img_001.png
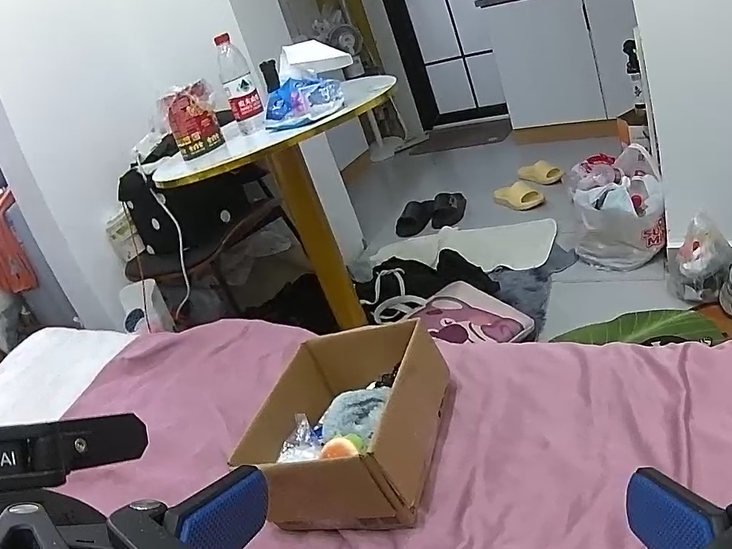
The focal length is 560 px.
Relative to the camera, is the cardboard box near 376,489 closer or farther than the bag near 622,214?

closer

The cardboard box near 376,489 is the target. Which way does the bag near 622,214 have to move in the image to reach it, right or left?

left

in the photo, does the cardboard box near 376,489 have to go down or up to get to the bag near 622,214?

up

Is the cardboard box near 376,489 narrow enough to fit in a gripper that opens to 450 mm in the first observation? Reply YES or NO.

YES

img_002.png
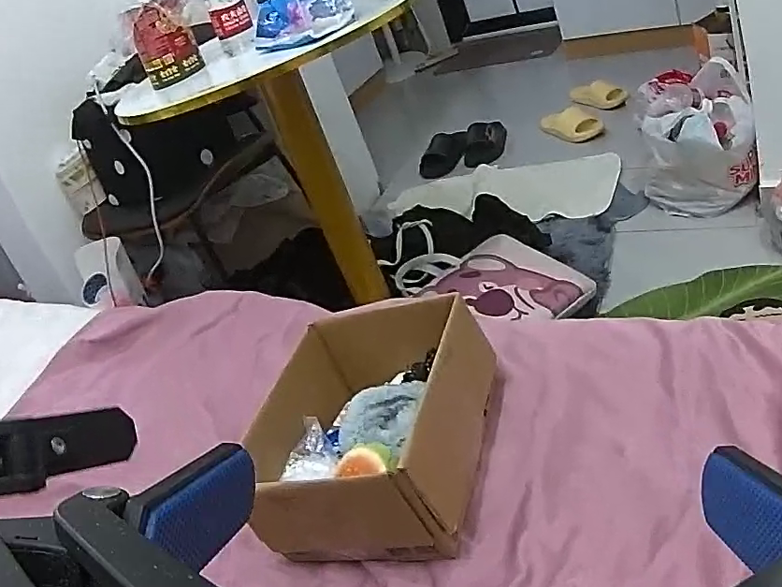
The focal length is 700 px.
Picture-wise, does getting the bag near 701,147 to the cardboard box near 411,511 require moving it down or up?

down

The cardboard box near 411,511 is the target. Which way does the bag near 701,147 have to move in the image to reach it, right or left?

left

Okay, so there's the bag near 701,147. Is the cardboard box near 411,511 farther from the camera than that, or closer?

closer

